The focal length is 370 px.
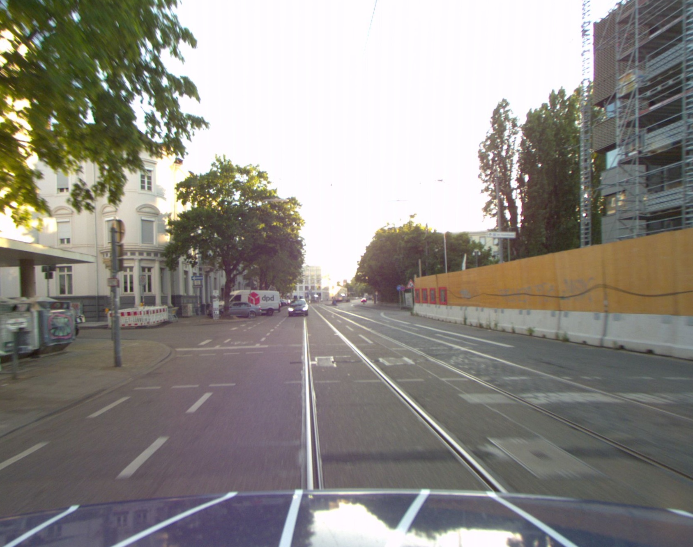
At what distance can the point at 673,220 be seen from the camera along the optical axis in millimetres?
23255

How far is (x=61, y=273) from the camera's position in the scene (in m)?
25.2

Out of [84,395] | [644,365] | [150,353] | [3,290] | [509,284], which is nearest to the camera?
[84,395]

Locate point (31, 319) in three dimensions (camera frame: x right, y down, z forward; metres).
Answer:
(-7.92, 1.12, 8.39)

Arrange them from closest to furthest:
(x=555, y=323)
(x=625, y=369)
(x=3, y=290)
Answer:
(x=625, y=369) → (x=555, y=323) → (x=3, y=290)

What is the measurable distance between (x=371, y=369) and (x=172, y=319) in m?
23.5

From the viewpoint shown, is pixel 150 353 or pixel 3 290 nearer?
pixel 150 353

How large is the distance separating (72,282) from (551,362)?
3162 cm

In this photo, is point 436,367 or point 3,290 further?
point 3,290

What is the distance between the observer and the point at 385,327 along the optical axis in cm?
2044

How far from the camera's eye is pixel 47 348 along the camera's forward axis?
888 centimetres

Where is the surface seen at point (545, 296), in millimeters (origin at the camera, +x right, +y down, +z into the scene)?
(7030, 918, 14539)

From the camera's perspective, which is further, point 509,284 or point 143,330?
point 143,330

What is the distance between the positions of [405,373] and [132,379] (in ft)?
20.1

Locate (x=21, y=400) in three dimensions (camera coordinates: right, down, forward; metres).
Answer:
(-5.71, 2.21, 5.72)

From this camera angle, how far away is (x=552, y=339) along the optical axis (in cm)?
1393

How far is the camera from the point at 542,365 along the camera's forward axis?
30.6ft

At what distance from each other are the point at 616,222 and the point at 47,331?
102 feet

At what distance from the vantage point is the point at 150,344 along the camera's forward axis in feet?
43.6

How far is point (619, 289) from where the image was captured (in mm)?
11440

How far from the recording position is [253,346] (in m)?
12.7

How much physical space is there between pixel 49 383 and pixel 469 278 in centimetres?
1900

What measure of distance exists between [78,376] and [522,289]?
15.5 metres
